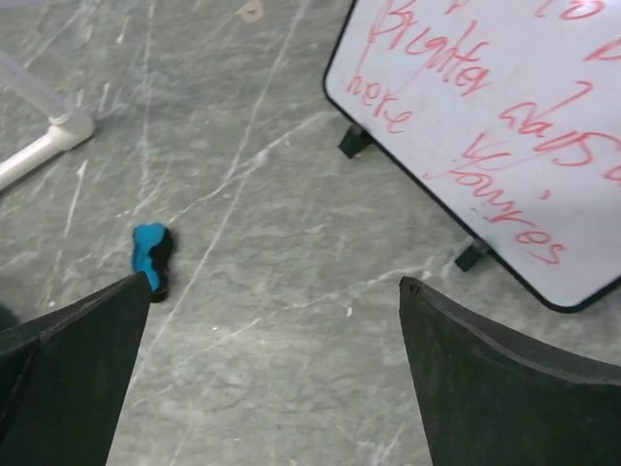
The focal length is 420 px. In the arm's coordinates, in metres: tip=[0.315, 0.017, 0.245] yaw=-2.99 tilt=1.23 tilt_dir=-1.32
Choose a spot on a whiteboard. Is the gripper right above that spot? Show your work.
Whiteboard: pixel (521, 101)
Spot straight below the gripper: (357, 342)
Error right in the image ≈ 0.134 m
Error up in the image ≈ 0.147 m
Image right, in the arm's axes = (cos(yaw), sin(yaw)) = (cos(-2.99), sin(-2.99)) = (-0.989, -0.151)
Image up, in the arm's axes = (-sin(yaw), cos(yaw)) = (0.151, -0.989)
Move = error right · image right + error up · image up = 0.134 · (-0.989, -0.151) + 0.147 · (0.151, -0.989) = (-0.110, -0.166) m
New position = tip + move = (0.315, 0.017) + (-0.110, -0.166) = (0.205, -0.149) m
Length of the move = √((-0.110)² + (-0.166)²) = 0.199 m
Lined up (within 0.02 m)? 0.199 ≥ 0.02, so no
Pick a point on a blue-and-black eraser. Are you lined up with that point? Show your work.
Blue-and-black eraser: pixel (152, 238)
Spot straight below the gripper: (357, 342)
Error right in the image ≈ -0.199 m
Error up in the image ≈ 0.105 m
Image right, in the arm's axes = (cos(yaw), sin(yaw)) = (cos(-2.99), sin(-2.99)) = (-0.989, -0.151)
Image up, in the arm's axes = (-sin(yaw), cos(yaw)) = (0.151, -0.989)
Move = error right · image right + error up · image up = -0.199 · (-0.989, -0.151) + 0.105 · (0.151, -0.989) = (0.213, -0.074) m
New position = tip + move = (0.315, 0.017) + (0.213, -0.074) = (0.528, -0.057) m
Length of the move = √(0.213² + (-0.074)²) = 0.225 m
Lined up (within 0.02 m)? 0.225 ≥ 0.02, so no
